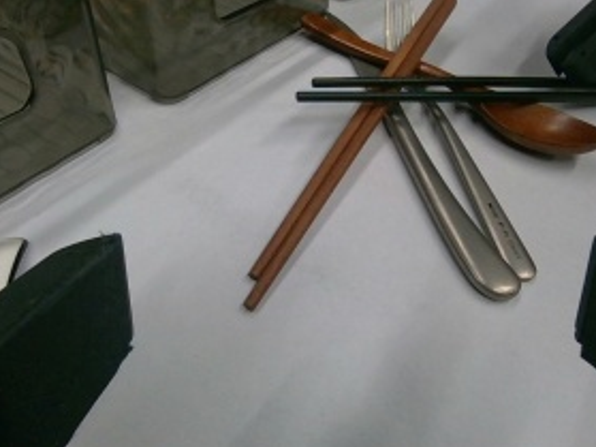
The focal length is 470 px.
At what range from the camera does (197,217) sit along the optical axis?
189 millimetres

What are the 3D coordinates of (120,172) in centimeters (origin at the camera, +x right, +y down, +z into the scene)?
(-7.6, -2.2, 20.1)

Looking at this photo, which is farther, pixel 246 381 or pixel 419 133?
pixel 419 133

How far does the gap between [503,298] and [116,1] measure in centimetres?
20.5

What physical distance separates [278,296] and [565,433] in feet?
0.340

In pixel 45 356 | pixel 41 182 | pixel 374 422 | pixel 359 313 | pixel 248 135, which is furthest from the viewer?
pixel 248 135

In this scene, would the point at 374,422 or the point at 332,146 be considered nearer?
the point at 374,422

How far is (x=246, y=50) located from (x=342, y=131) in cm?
8.3

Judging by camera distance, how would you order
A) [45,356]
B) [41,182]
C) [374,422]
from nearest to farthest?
[45,356] → [374,422] → [41,182]

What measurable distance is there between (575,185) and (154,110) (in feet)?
0.691

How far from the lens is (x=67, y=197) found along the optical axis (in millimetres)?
189

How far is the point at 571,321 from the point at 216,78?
204 mm

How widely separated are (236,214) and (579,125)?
7.11 inches

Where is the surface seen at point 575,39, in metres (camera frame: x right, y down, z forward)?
(0.160, -0.106, 0.259)

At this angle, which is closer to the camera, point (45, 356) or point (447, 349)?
point (45, 356)

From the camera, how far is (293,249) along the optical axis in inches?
7.03

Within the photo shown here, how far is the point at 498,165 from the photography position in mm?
227

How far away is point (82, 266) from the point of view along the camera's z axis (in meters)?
0.072

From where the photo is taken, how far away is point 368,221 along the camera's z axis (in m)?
0.196

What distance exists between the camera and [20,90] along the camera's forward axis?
0.225 m

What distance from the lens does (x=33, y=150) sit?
18.4 centimetres

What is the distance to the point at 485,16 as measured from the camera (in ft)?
1.112

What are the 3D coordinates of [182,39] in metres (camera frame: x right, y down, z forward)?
(-0.053, -0.085, 0.216)
